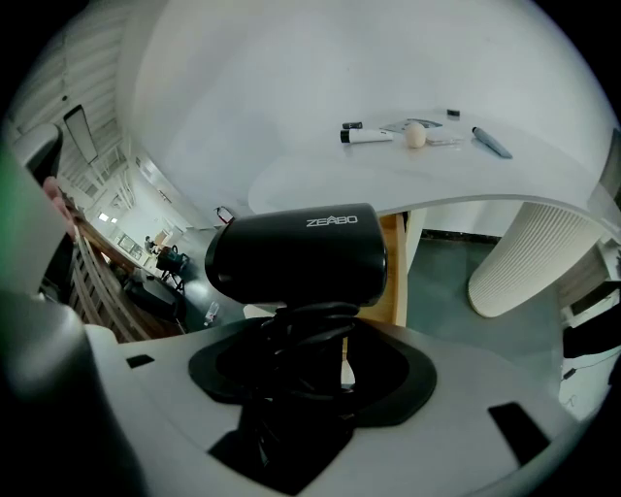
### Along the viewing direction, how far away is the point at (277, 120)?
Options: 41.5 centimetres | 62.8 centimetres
62.8 centimetres

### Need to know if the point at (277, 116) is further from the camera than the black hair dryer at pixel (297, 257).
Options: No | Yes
Yes

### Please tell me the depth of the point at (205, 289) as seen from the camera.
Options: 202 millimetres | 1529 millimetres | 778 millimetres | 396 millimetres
1529 millimetres

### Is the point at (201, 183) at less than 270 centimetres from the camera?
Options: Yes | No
Yes

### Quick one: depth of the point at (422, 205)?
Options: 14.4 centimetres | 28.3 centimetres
14.4 centimetres

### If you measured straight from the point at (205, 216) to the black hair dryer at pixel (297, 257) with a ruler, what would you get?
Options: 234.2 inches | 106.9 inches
106.9 inches

